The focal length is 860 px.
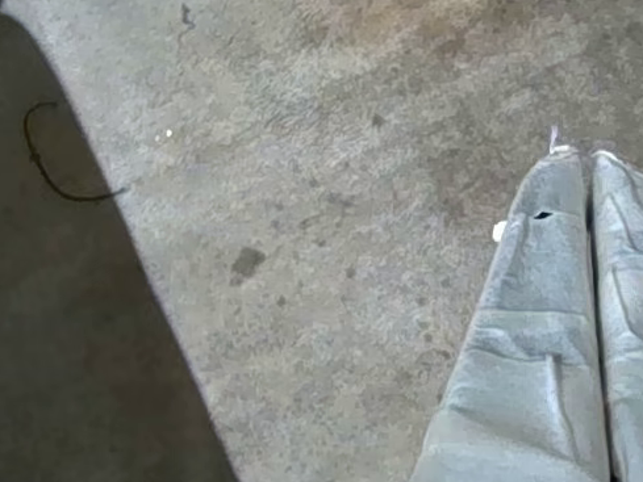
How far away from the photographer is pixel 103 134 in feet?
2.253

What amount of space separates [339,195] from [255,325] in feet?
0.369

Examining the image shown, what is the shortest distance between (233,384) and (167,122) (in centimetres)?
20.2

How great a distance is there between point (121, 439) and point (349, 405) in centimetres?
16.7

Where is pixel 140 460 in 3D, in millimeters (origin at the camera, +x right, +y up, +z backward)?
(-125, -158, -655)

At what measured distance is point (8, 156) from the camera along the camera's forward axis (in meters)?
0.702

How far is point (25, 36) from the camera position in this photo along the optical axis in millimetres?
709

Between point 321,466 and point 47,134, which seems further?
point 47,134

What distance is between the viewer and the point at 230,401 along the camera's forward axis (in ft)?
2.112

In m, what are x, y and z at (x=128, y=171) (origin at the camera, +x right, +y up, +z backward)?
(-0.139, 0.052, -0.679)

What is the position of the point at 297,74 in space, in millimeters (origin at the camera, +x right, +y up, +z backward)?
(-15, 126, -655)

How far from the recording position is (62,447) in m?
0.670

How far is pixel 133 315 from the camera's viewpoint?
66.7 centimetres

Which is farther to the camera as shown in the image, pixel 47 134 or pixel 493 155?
pixel 47 134

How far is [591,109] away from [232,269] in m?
0.289

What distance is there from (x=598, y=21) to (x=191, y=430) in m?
0.423

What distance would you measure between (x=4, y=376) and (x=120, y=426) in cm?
9.5

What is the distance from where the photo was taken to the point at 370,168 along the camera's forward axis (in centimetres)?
63.5

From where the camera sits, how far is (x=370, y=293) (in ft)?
2.056

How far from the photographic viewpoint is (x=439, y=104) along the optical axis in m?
0.627
